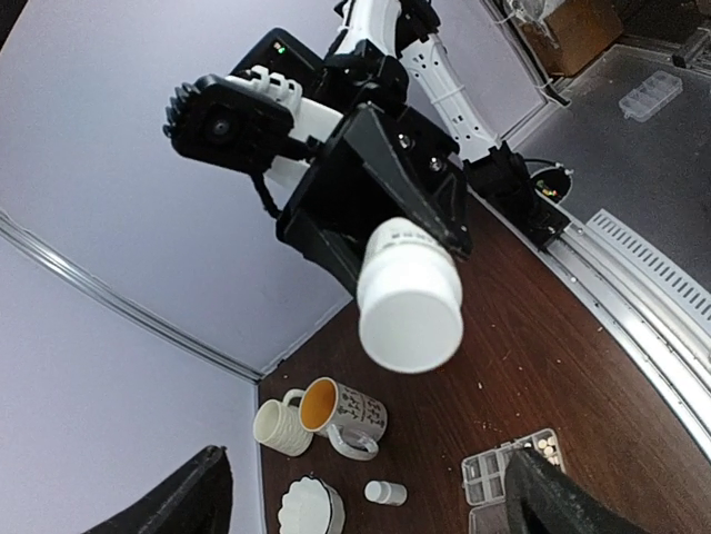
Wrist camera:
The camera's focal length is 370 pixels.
(1) The point at (79, 121): more than 100 centimeters from the lens or not? Return a boolean.
Solution: False
(2) Please report how much more distance separates the camera from the point at (56, 438) than from the point at (434, 348).
Solution: About 35.1 centimeters
(3) depth of the point at (456, 37)
Solution: About 60.7 centimeters
